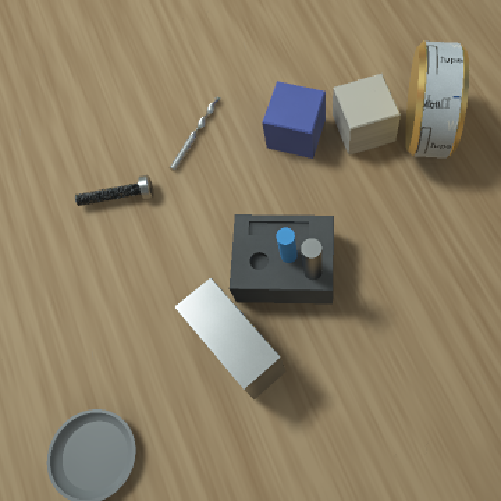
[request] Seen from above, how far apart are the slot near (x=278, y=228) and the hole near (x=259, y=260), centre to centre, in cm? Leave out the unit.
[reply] 3
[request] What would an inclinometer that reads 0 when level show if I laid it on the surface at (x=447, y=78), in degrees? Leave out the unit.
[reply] 14
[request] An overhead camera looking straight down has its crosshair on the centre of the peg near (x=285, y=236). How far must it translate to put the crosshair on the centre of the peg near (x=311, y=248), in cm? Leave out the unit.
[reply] 2
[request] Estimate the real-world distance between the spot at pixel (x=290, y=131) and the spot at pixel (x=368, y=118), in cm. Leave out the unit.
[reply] 6
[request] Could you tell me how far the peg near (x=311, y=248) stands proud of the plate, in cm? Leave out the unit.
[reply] 5
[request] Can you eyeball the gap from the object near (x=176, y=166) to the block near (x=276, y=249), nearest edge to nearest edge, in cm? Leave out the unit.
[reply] 8
